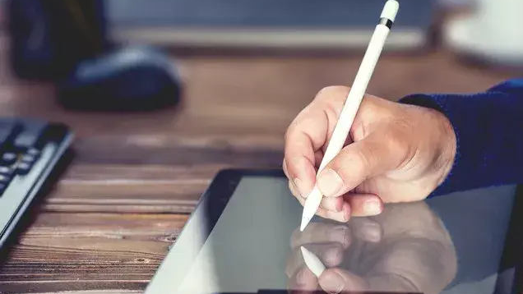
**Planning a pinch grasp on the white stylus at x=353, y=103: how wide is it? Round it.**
1 cm

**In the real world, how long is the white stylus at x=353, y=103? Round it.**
16 cm

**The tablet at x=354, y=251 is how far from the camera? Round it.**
75 cm

